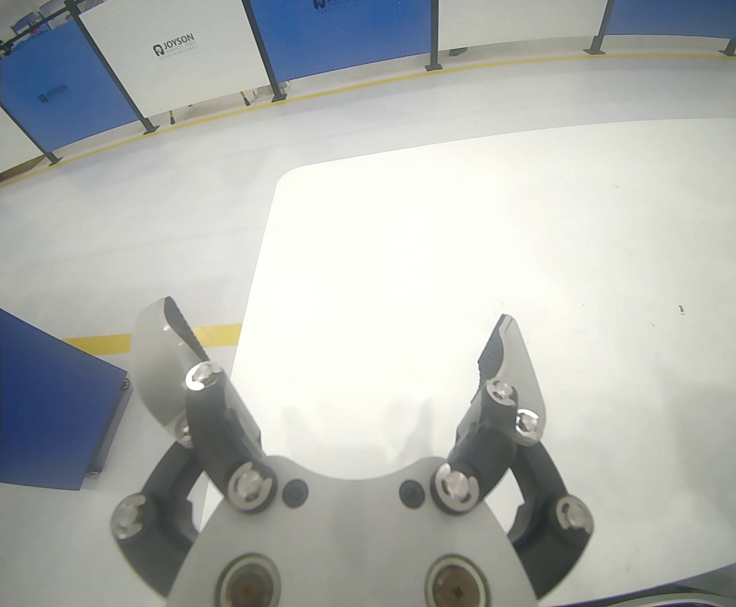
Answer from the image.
Operator: Which of the surface at [425, 395] and the white table @ [430, 230] is at the front, depth-wise?
Robot: The surface at [425, 395]
Operator: Distance of the surface at [570, 245] from the lens? A rough figure will do.
Robot: 33cm
Operator: Depth to the surface at [245, 452], please. A rough figure will do.
Robot: 7cm
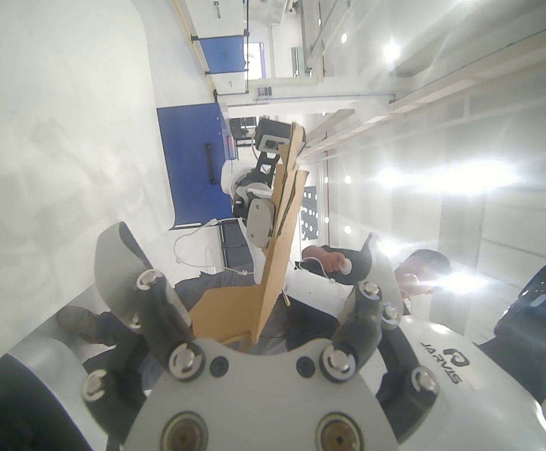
Operator: Which of the surface at [459, 302] and the surface at [397, 78] is at the front, depth-wise?
Robot: The surface at [459, 302]
Operator: Distance of the surface at [47, 118] from the lens? A rough figure will do.
Robot: 24cm
Operator: Depth to the surface at [473, 144], please. A rough figure will do.
Robot: 353cm
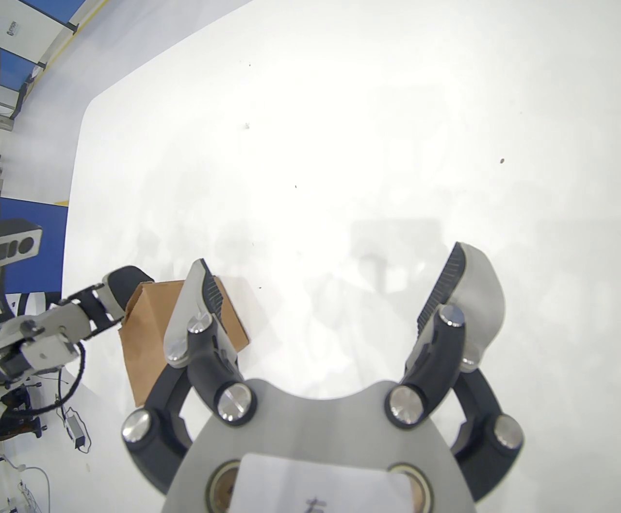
Operator: Which of the surface at [137, 26] and the carton @ [145, 340] is at the front, depth-wise?
Robot: The carton @ [145, 340]
Operator: Distance of the surface at [581, 310] from the lens? A rough figure will do.
Robot: 14cm
Operator: Depth to the surface at [556, 258], please. A rough figure will do.
Robot: 15cm
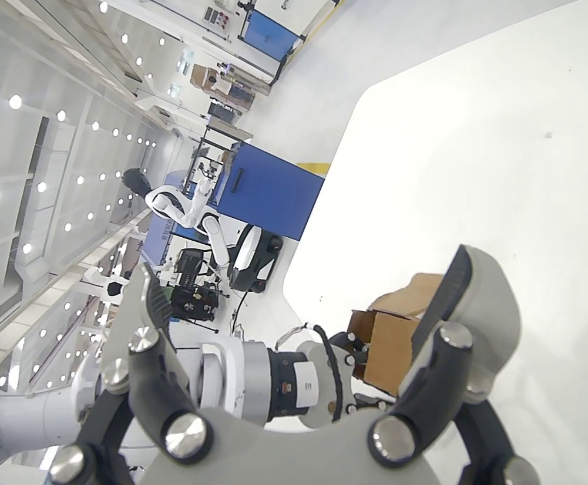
Operator: Which of the surface at [16, 183] and the surface at [115, 267] is at the front, depth-wise?
Robot: The surface at [16, 183]
Operator: Distance of the surface at [192, 20] from the lens? A rough figure will do.
Robot: 425cm
Operator: Depth to the surface at [224, 108], please. A rough figure will do.
Robot: 603cm
